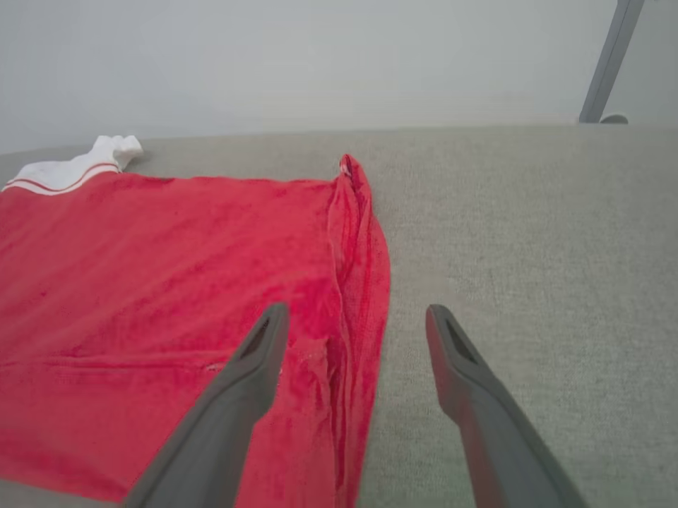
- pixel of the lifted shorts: No lifted shorts in this image.
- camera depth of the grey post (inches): 16.8
